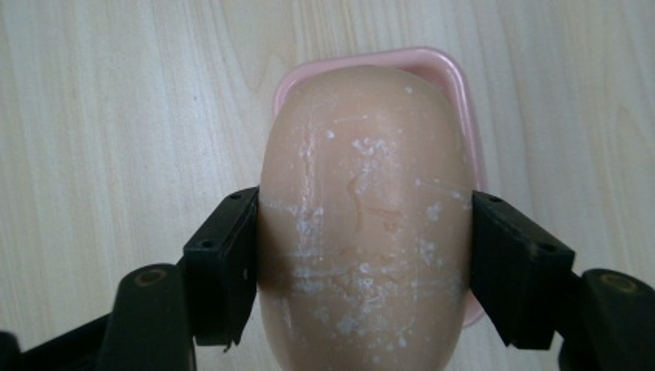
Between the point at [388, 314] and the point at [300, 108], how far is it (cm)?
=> 4.9 cm
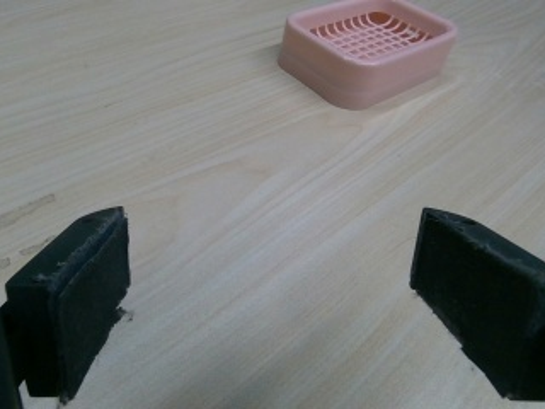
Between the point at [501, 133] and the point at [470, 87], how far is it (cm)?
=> 5.5 cm
